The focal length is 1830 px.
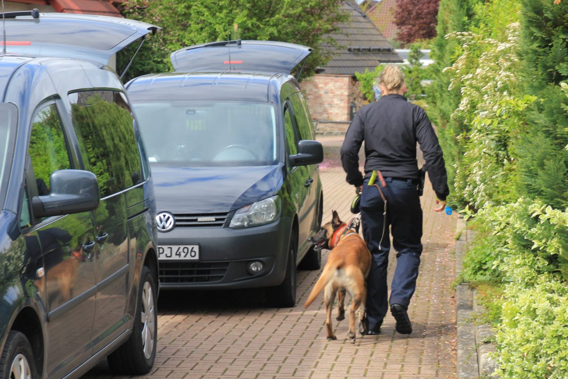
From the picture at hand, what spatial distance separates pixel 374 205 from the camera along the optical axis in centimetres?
1472

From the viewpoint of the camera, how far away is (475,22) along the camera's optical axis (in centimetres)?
2853

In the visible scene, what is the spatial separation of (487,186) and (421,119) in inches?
88.8

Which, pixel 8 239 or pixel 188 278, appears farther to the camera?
pixel 188 278

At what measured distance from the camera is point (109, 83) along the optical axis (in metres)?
12.5

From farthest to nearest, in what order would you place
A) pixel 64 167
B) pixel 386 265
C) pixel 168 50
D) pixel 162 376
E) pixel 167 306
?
pixel 168 50, pixel 167 306, pixel 386 265, pixel 162 376, pixel 64 167

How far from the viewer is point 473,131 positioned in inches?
666

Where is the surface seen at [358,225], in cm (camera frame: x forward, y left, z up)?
(1550, -63, -30)

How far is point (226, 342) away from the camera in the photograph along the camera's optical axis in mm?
14633

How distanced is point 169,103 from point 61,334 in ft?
30.9

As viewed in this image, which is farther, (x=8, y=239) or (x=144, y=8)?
(x=144, y=8)

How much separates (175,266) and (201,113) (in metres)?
2.56

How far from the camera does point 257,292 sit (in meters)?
19.1

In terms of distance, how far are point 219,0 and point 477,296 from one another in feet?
106

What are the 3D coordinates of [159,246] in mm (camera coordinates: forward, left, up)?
(15984, 1090, -499)

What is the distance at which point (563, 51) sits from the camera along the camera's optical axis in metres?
11.0

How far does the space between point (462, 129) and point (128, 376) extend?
15651mm

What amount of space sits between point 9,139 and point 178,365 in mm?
4548

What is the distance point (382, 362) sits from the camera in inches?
524

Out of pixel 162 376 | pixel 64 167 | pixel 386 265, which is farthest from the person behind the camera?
pixel 386 265

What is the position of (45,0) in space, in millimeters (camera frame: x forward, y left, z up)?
(41469, 5405, 4278)

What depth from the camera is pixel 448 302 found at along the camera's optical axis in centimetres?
1744

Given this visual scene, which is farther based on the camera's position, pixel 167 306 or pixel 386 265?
pixel 167 306
